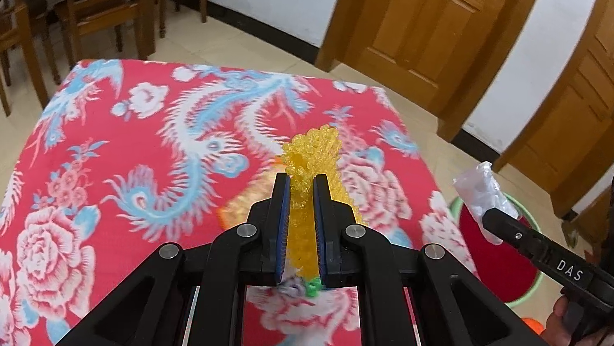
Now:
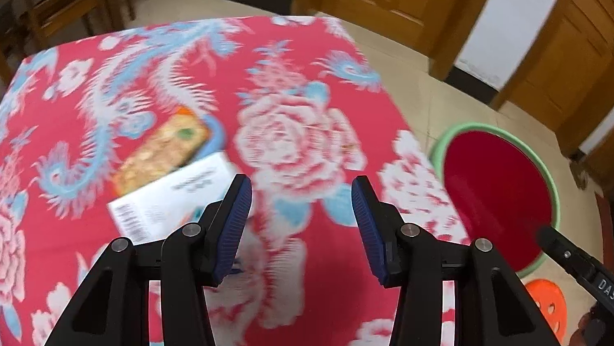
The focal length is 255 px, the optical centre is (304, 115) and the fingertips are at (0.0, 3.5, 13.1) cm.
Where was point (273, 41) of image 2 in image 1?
[338, 105]
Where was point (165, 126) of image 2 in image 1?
[265, 171]
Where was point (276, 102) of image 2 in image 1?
[347, 161]
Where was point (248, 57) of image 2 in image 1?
[320, 118]
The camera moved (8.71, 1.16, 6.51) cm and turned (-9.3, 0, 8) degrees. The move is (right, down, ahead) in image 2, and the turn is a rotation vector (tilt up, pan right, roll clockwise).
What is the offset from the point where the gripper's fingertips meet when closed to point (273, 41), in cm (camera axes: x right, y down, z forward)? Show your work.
Same point in image 1: (338, 105)
Lens distortion: small
Without the rotation = (338, 105) rotated by (9.3, 0, -8) degrees = (334, 58)
Parallax in x = 334 - 273 = 61 px
Pixels from centre = 334 - 304 = 30 px
Depth = (focal length * move right - pixels from centre * move ahead) / parallax = (255 * 8.71 - 30 * 6.51) / 61 = (2221.05 - 195.3) / 61 = 2025.75 / 61 = 33.2 cm
Right of the camera ≈ -4.1 cm
Down from the camera ≈ -10.0 cm
From the fingertips = (right, down, depth) - fingertips = (-4.1, -10.0, 33.2) - (0.0, 3.5, 13.1) = (-4.1, -13.5, 20.1) cm
If I closed now, would that point be between the fingertips? no
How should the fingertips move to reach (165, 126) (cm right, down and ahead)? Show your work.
Same point in image 1: (265, 171)
Lens distortion: too large to triangulate
Depth by eye ≈ 18.9 cm
Right of the camera ≈ -11.5 cm
Down from the camera ≈ 0.9 cm
From the fingertips = (right, down, depth) - fingertips = (-11.5, 0.9, 18.9) - (0.0, 3.5, 13.1) = (-11.5, -2.6, 5.8) cm
If I closed now, would that point be between the fingertips? no
